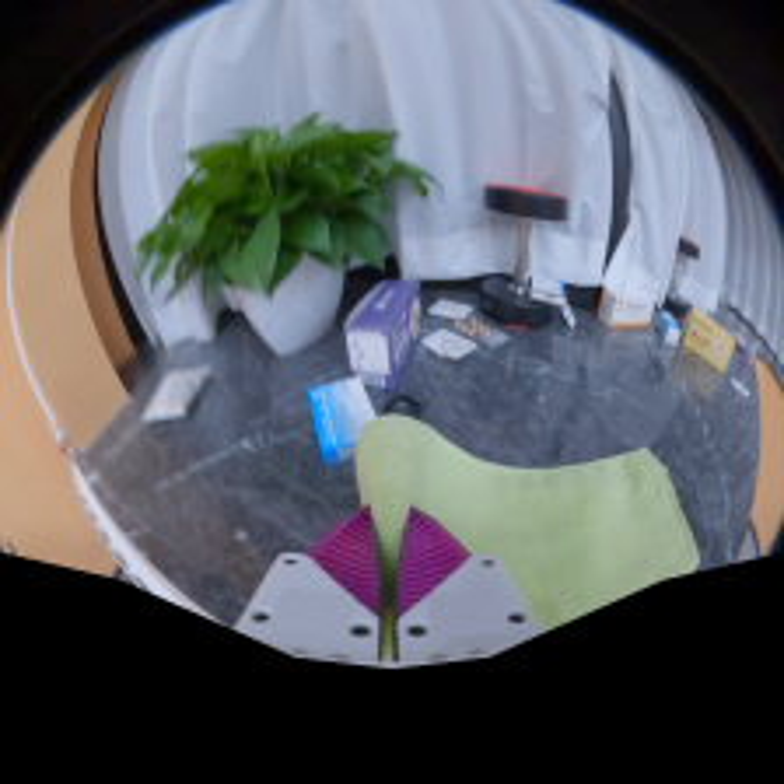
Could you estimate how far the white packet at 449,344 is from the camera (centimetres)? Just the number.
50.2

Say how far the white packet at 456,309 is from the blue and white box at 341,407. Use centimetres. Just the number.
35.2

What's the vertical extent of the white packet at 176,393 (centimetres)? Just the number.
2.3

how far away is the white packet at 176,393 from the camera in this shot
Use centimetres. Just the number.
42.6

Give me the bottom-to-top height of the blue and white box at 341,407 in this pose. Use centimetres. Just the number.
2.6

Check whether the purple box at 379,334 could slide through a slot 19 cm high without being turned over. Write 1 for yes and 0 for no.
1

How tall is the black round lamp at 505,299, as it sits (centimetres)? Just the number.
25.1

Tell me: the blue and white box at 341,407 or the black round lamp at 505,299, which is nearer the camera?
blue and white box

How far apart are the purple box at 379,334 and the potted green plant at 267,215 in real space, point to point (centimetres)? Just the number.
20.2

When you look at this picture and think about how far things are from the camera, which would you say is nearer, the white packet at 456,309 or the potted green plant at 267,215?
potted green plant

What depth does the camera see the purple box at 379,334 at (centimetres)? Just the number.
37.7

